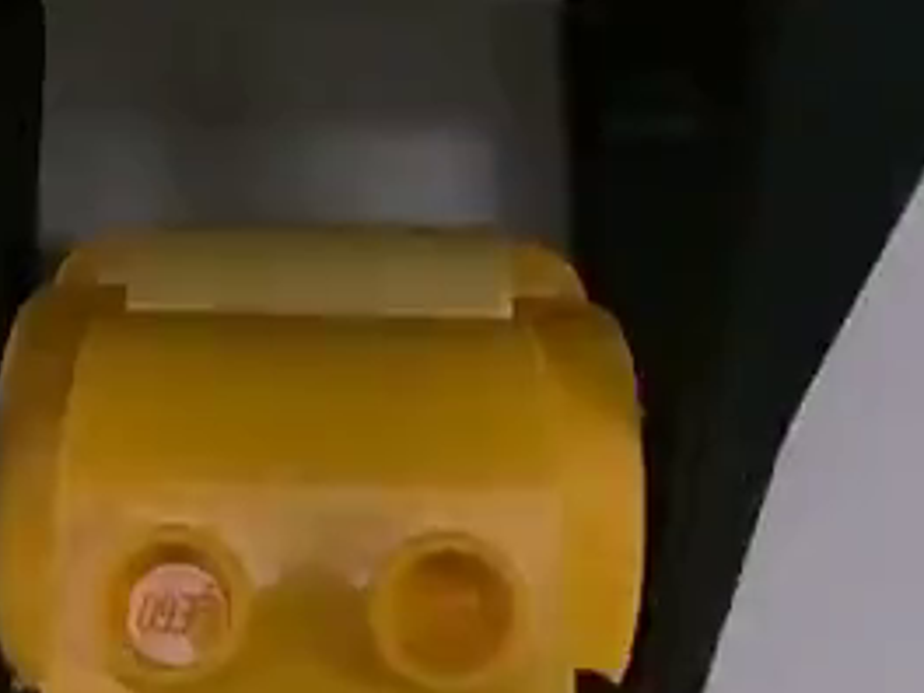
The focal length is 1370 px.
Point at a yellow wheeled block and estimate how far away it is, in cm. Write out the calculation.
Position in the image: (320, 474)
Edge pixels: (8, 659), (624, 659)
Apparent span = 624 − 8 = 616 px
Real span ≈ 4.2 cm
Depth = focal length × real span ÷ apparent span = 1370 × 4.2 ÷ 616 = 9.3 cm
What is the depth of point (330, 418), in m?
0.090
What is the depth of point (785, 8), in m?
0.095
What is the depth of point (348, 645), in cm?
8.3
